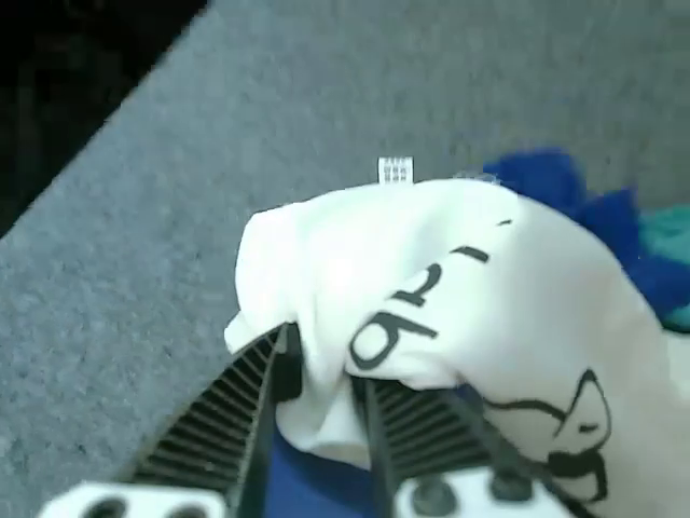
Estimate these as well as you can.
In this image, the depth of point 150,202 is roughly 36.2 centimetres.
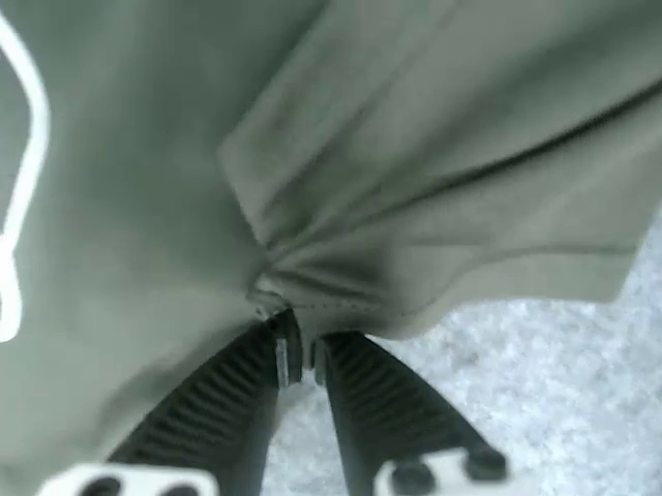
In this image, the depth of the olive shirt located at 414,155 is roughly 12.0 centimetres.
